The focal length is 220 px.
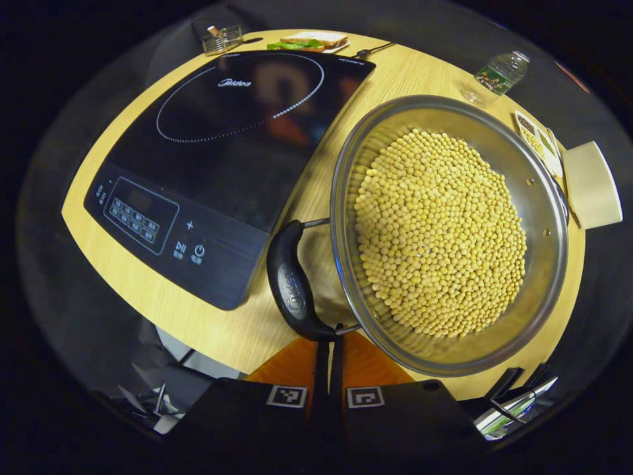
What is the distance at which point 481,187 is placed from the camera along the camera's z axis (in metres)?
0.160

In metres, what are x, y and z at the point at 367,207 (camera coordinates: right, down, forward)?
(0.040, -0.027, 0.160)

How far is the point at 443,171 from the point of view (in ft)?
0.532

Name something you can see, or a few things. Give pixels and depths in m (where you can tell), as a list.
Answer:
- pot [542,264]
- small water bottle [501,69]
- white toaster [593,184]
- flat black induction cooktop [221,158]: 0.138 m
- wooden table [131,297]
- sandwich [310,41]

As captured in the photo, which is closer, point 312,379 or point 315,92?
point 312,379

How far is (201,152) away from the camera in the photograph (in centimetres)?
13.8

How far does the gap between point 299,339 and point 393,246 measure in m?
0.104

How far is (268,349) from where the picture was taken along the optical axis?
154 mm

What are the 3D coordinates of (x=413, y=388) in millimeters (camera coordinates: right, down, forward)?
(37, 68, 56)

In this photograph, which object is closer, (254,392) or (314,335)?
(254,392)

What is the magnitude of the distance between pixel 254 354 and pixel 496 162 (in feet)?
1.084

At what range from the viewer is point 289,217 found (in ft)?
0.544

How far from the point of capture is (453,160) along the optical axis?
164 millimetres

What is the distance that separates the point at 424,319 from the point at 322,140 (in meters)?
0.186

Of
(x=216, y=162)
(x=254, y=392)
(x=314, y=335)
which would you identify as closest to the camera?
(x=254, y=392)

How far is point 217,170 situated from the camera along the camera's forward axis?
136mm

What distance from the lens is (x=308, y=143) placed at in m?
0.143

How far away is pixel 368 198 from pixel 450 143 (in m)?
0.123
